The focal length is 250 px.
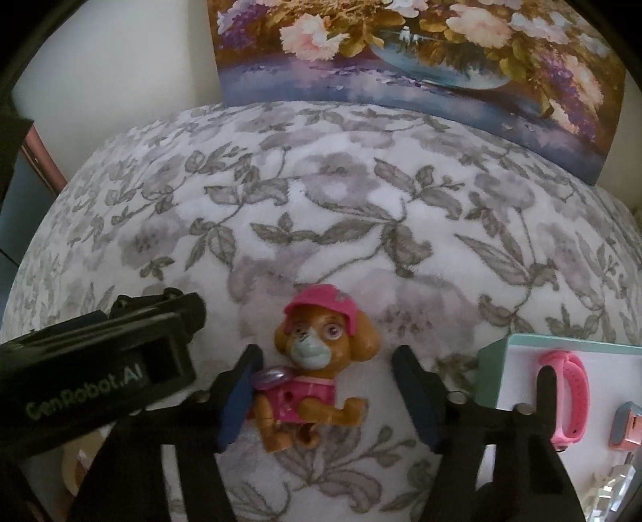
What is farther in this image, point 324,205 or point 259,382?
point 324,205

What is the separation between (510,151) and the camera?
201 millimetres

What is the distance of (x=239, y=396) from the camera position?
0.080 metres

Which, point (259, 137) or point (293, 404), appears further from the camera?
point (259, 137)

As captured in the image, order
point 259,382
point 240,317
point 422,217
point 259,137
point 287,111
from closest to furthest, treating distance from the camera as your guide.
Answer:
1. point 259,382
2. point 240,317
3. point 422,217
4. point 259,137
5. point 287,111

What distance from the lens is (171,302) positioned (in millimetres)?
99

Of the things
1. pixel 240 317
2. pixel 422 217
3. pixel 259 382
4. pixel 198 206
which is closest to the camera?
pixel 259 382

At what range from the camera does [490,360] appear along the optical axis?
97 mm

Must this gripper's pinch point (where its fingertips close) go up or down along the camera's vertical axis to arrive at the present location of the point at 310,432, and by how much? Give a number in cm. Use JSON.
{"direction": "down", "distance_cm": 3.3}

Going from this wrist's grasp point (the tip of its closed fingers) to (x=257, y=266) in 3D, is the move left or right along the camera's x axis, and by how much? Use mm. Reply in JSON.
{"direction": "left", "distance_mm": 44}

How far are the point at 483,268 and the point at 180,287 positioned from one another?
0.671 ft

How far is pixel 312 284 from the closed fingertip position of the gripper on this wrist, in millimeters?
39

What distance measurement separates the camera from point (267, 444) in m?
0.089

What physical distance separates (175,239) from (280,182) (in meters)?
0.097

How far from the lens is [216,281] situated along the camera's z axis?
0.149 meters

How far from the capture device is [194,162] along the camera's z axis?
0.728 ft

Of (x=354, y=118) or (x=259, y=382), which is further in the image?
(x=354, y=118)

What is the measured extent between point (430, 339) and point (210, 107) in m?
0.447

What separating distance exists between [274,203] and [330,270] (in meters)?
0.072

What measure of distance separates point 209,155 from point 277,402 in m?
0.254

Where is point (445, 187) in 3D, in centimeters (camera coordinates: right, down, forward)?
(9.6, -7.6, 17.1)

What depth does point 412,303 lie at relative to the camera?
132 mm

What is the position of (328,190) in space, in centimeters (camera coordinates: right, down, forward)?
(0.2, -6.9, 17.6)

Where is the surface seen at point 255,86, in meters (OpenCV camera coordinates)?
(-0.100, -0.280, 0.260)

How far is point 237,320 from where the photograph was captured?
5.36 inches

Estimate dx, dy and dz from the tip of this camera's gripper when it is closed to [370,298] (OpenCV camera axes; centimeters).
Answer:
(2.4, -2.8, 0.6)

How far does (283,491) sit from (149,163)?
1.256ft
